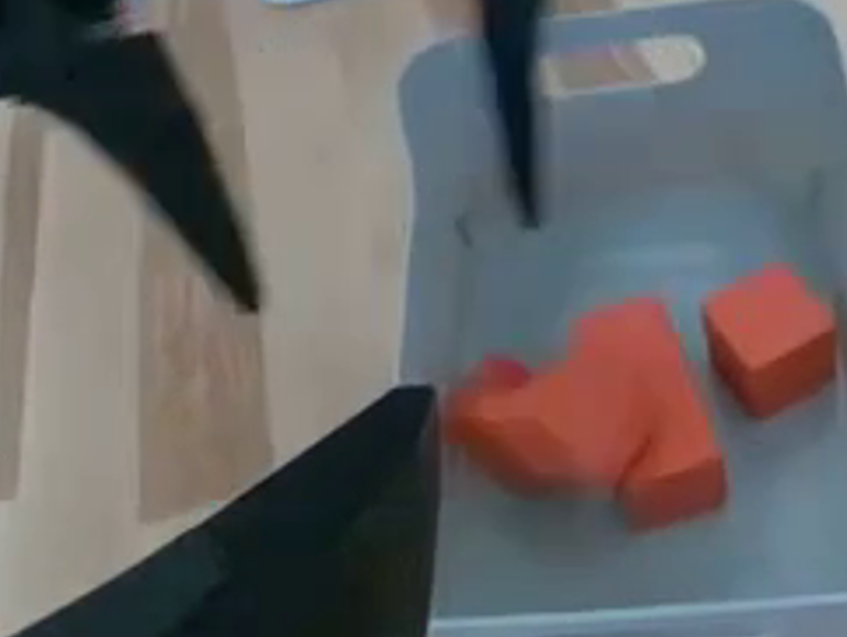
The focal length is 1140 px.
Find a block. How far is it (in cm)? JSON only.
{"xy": [768, 323], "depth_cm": 33.3}
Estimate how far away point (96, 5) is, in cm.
23.6
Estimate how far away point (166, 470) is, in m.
0.376
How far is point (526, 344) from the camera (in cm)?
38.1
